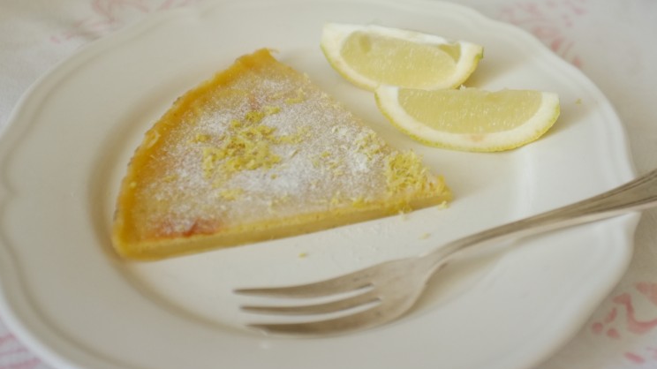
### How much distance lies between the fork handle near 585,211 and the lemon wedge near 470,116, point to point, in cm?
6.5

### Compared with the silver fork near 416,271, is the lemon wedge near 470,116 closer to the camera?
no

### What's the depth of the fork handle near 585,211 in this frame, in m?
0.370

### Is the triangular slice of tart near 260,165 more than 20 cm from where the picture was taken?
yes

